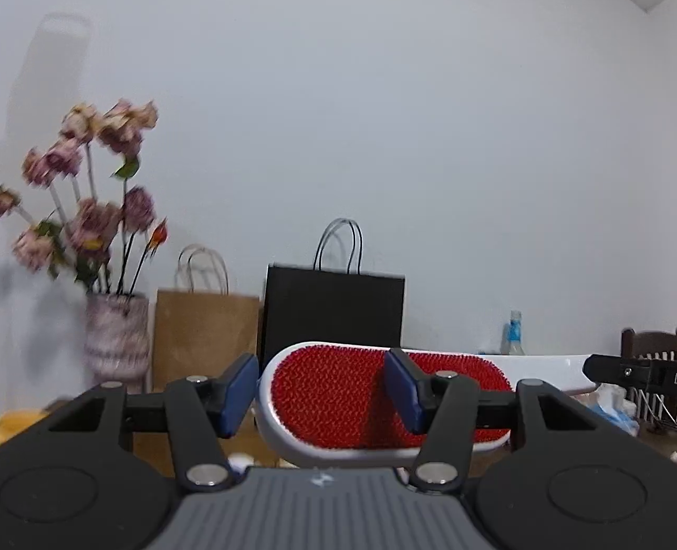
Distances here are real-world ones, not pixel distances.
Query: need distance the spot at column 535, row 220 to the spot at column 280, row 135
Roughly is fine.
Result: 679 mm
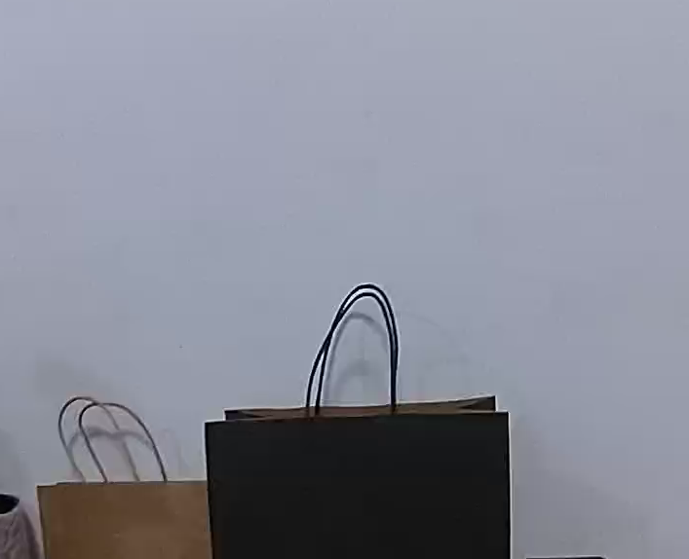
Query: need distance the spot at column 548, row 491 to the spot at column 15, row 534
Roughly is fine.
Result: 533 mm
